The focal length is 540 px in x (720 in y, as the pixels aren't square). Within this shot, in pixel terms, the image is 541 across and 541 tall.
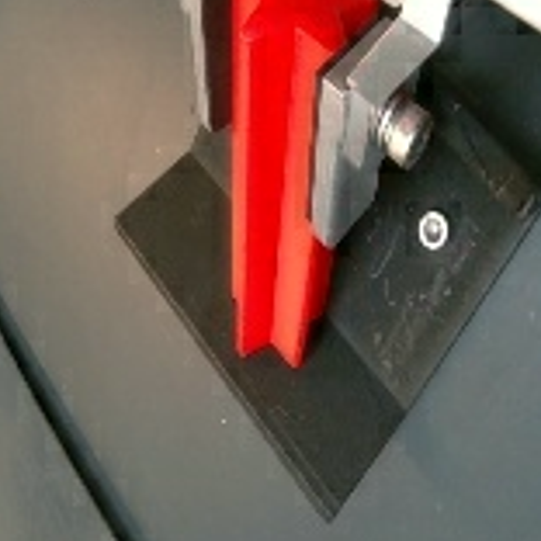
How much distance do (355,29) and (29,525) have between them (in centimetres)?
25.3

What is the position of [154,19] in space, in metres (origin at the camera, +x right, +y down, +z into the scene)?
(-0.053, -0.086, 0.244)

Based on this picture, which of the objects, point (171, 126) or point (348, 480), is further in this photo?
point (171, 126)

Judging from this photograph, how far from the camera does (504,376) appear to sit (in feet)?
0.601

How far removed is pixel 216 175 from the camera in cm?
22.6

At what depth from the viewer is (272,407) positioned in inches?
7.54

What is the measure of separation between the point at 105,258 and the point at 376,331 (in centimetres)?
14.6

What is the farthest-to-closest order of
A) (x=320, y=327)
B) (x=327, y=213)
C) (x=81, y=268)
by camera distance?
(x=81, y=268) > (x=320, y=327) > (x=327, y=213)

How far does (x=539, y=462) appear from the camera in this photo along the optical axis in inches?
7.10

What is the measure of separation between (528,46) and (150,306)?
17.9cm

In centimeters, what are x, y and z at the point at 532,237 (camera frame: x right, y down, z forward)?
(8.4, -0.8, 17.5)

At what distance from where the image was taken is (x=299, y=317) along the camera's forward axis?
0.182 metres

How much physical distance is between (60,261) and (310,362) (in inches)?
6.36

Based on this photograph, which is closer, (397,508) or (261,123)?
(261,123)

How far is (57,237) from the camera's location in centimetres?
29.2

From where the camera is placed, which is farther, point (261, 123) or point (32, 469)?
point (32, 469)

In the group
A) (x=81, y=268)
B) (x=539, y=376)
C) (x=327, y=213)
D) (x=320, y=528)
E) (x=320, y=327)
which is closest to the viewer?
(x=327, y=213)

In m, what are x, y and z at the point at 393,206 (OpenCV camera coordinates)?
(0.043, -0.017, 0.189)

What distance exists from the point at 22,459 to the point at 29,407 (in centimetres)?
2.2

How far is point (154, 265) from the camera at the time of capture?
209mm

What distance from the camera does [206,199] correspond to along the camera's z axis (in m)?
0.223

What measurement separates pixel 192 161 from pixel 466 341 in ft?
0.398

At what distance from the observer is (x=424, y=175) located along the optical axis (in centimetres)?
18.3
